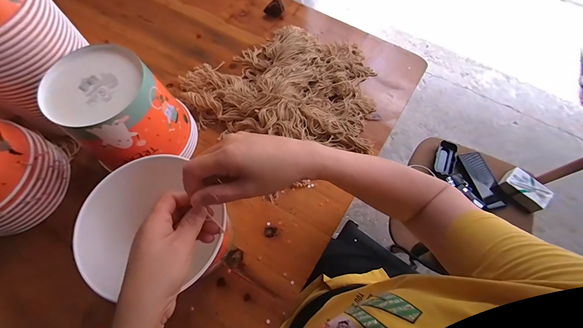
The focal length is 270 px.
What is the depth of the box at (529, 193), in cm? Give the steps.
Endpoints: (505, 174), (546, 206)
Actual size ≈ 14.7 cm
Size in the image = sqrt((546 - 505)^2 + (206 - 174)^2) = 52 px
Depth = focal length * actual size / size in the image = 270 * 14.7 / 52 = 76.3 cm
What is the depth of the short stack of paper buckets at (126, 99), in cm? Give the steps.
Endpoints: (79, 48), (190, 158)
Actual size ≈ 23.8 cm
Size in the image = sqrt((190 - 79)^2 + (158 - 48)^2) = 156 px
Depth = focal length * actual size / size in the image = 270 * 23.8 / 156 = 41.2 cm
